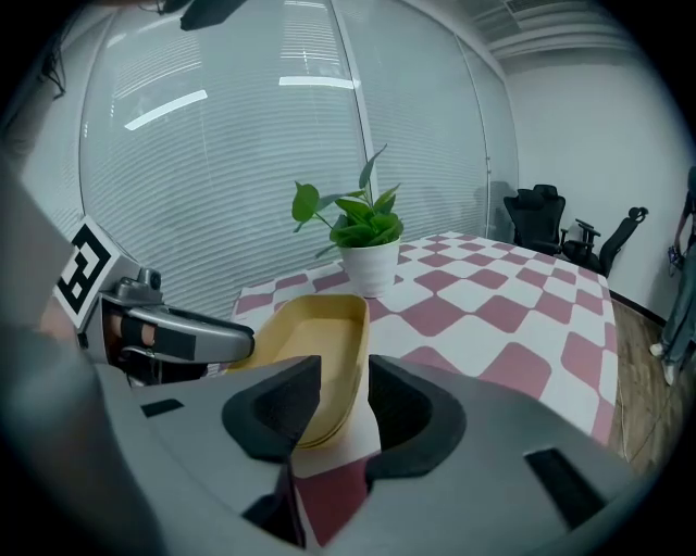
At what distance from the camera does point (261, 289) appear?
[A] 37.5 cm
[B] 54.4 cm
A
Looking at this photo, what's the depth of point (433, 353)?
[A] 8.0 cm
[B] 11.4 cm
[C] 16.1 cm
C
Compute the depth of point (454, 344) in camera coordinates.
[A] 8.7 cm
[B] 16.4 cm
B
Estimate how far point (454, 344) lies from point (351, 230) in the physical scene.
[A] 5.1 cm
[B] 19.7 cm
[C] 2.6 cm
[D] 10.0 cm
B
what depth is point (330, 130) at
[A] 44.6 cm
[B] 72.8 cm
A
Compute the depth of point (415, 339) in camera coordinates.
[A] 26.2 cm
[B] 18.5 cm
B
